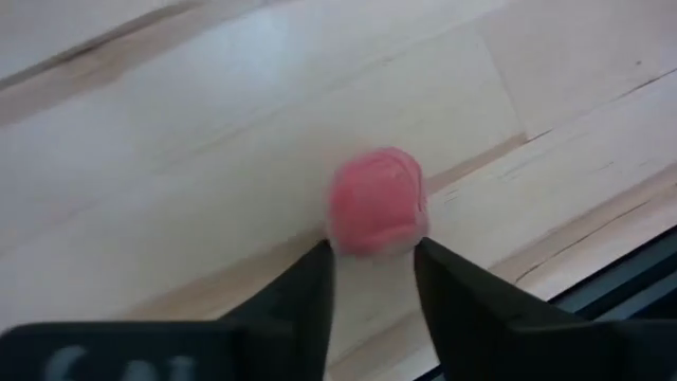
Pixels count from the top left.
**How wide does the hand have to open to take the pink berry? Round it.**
0.03 meters

